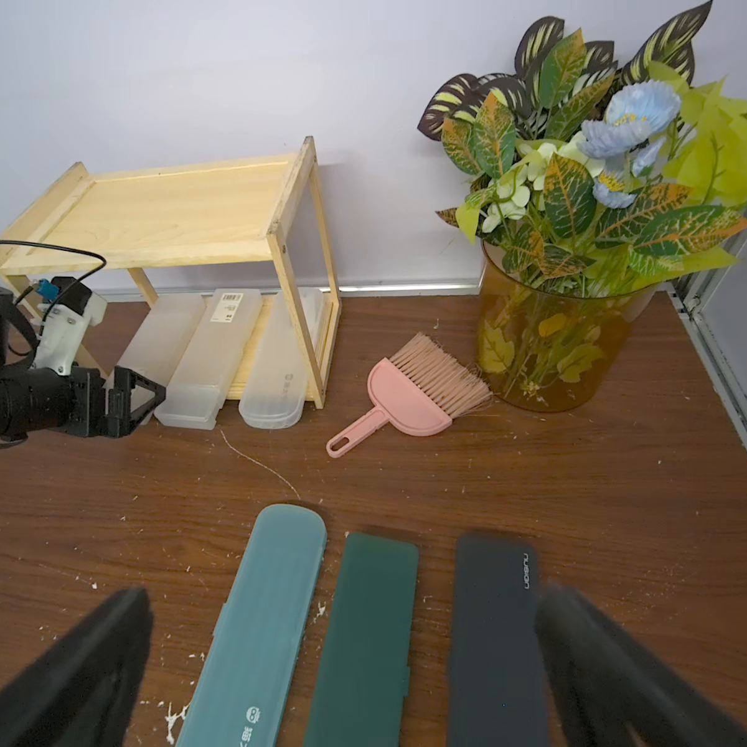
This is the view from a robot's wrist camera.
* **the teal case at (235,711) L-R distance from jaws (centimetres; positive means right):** -8
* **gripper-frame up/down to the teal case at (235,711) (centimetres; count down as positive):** 29
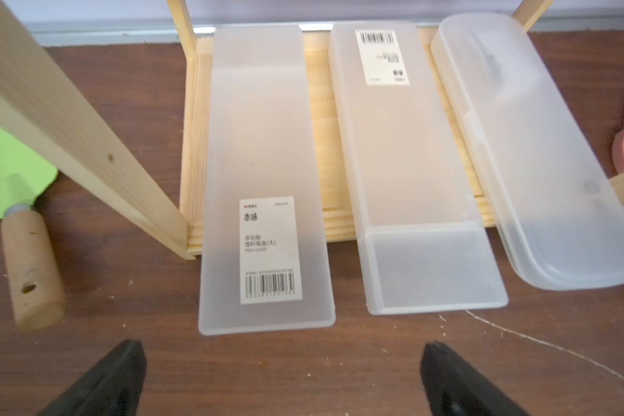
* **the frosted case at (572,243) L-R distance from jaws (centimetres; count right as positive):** 18
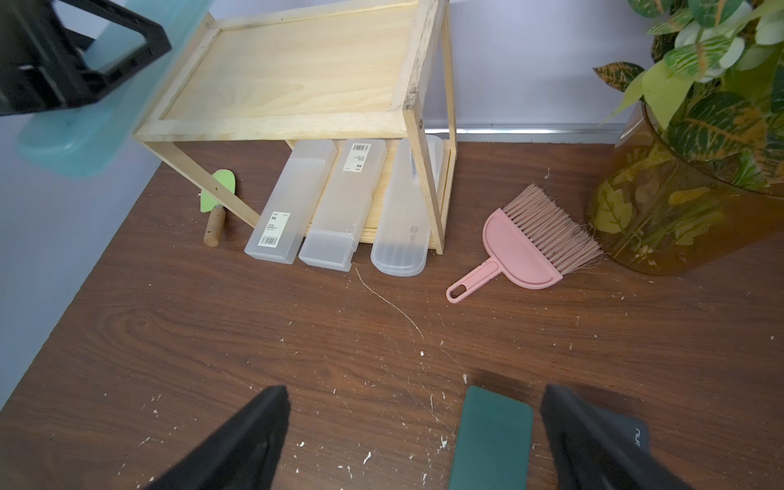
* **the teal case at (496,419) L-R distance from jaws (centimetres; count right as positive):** 9
